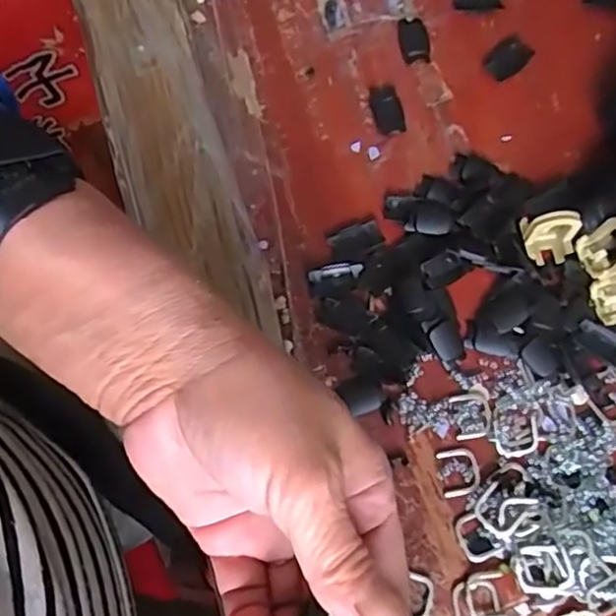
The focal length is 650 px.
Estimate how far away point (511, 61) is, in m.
0.312
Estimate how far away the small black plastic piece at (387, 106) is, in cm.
30.5
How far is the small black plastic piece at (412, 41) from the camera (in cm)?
31.5
